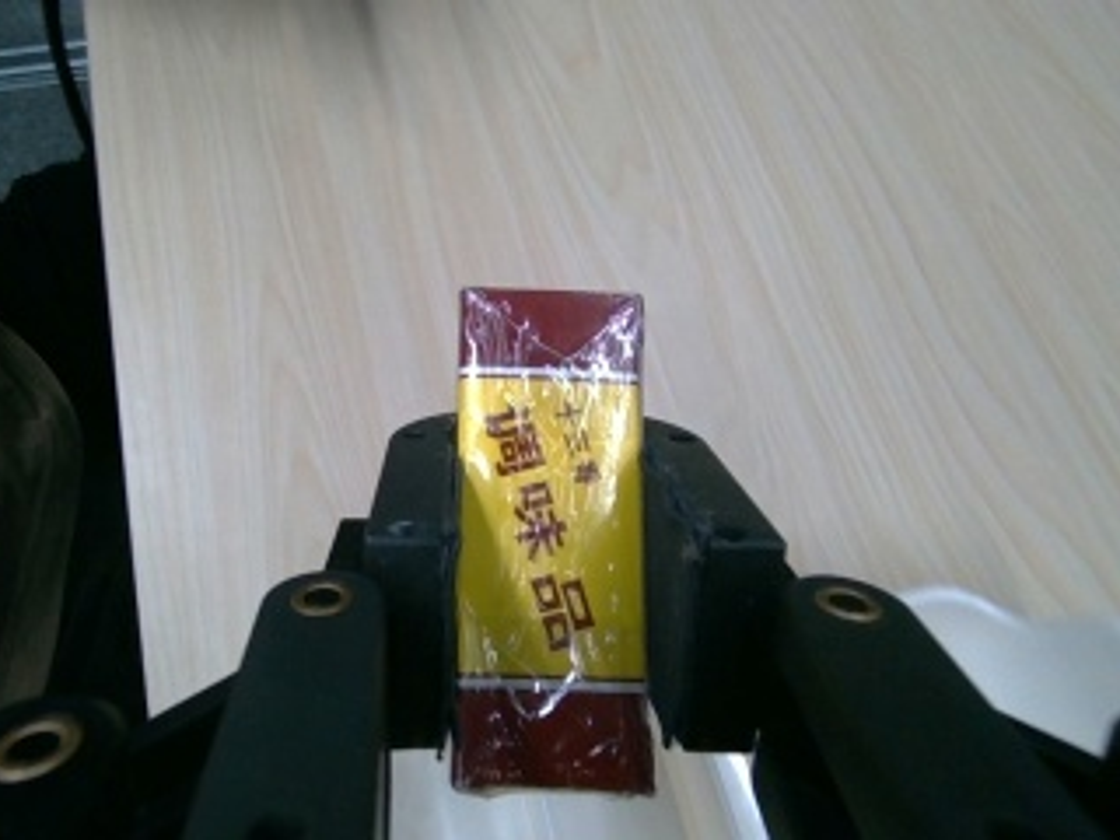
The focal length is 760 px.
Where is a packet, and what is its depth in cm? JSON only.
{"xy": [551, 621], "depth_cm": 8.8}
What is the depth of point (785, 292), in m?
0.347
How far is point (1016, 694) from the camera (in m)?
0.249
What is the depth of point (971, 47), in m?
0.408
